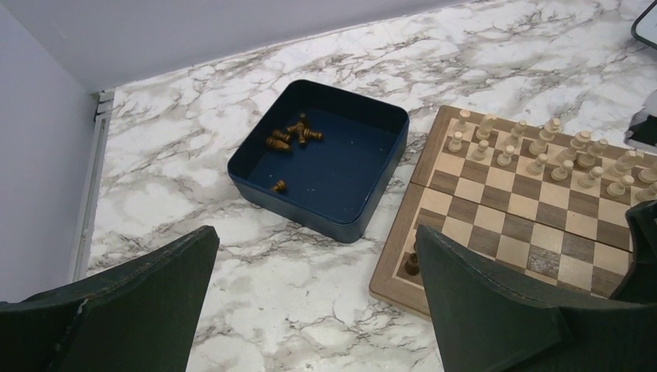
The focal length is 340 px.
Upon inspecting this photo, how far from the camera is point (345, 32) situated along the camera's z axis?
631mm

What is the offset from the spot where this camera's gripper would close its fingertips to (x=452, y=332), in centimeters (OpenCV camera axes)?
(4.5, 2.6, -4.3)

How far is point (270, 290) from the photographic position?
0.39m

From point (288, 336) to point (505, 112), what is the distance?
429 millimetres

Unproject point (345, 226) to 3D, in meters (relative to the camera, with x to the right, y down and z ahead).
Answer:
(0.015, 0.040, 0.370)

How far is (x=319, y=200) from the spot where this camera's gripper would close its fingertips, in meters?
0.30

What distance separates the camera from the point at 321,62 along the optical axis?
0.59 meters

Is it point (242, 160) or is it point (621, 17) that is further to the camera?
point (621, 17)

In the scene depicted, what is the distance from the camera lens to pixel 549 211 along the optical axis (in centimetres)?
38.0

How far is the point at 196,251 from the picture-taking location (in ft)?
0.41

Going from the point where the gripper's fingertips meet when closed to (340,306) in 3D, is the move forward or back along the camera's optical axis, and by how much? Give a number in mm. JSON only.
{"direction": "forward", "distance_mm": 226}

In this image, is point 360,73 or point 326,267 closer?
point 326,267

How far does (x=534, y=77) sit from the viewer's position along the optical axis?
52.4cm

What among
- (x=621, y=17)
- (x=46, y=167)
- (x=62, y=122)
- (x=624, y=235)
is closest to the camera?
(x=624, y=235)

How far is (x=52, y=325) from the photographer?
6.0 cm

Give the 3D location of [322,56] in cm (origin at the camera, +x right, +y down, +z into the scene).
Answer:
(-1.6, -24.0, 59.9)

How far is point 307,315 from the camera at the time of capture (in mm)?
374

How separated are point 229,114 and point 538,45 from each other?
0.53m

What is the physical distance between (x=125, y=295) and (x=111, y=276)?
10 millimetres

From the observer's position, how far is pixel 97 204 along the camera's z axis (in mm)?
488

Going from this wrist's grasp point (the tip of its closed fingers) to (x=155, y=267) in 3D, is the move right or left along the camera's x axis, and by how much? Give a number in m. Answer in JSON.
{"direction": "left", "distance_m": 0.043}

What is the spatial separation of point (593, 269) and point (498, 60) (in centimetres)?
36.3

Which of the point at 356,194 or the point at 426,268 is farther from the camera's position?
the point at 356,194

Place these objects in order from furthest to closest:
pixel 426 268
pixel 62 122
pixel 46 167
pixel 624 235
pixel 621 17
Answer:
pixel 621 17
pixel 62 122
pixel 46 167
pixel 624 235
pixel 426 268

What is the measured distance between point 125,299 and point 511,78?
59.3cm

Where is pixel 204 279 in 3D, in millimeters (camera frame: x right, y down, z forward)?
(-51, 36, 134)

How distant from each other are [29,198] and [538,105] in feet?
2.37
